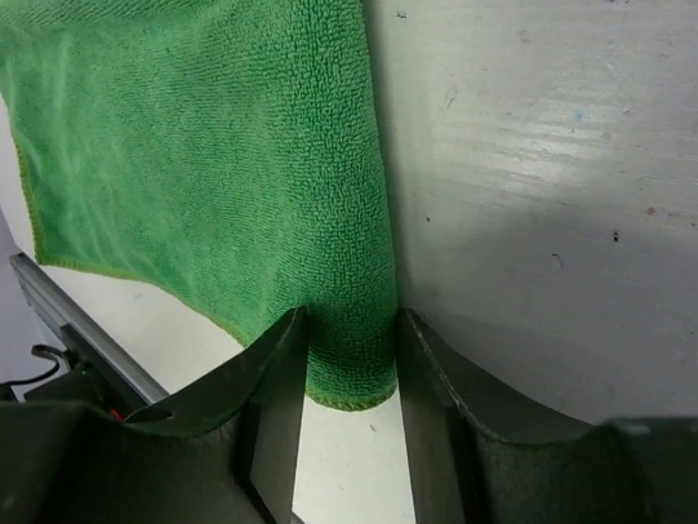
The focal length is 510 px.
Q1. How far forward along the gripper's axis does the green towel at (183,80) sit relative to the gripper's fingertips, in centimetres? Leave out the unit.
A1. 7.2

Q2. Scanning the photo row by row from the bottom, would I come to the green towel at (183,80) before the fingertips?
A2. no

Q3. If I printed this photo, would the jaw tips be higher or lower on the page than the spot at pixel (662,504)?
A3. higher

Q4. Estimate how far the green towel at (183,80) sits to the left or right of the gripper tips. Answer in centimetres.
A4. left by 5.6

